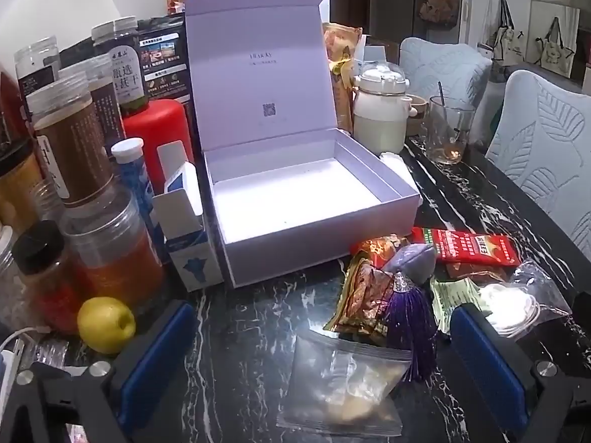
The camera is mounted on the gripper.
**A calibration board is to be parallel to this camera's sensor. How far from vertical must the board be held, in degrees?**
38 degrees

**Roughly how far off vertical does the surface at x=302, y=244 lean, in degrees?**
2 degrees

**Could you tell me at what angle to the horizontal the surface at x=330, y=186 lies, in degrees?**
1 degree

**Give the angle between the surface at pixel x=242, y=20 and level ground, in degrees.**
67 degrees

